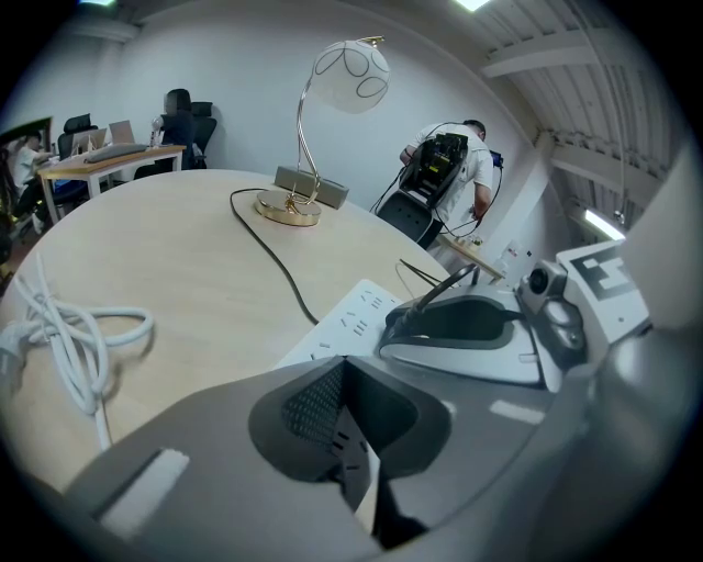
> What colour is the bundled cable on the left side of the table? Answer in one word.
White
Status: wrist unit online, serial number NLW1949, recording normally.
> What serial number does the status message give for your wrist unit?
NLW1949
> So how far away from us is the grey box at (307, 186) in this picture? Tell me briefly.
Roughly 0.483 m from the viewpoint.
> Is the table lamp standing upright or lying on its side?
The table lamp is standing upright.
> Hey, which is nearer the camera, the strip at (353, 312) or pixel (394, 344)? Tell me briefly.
Pixel (394, 344) sits closer.
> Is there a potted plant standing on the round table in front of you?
No, there isn't.
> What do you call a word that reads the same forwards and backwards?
A palindrome
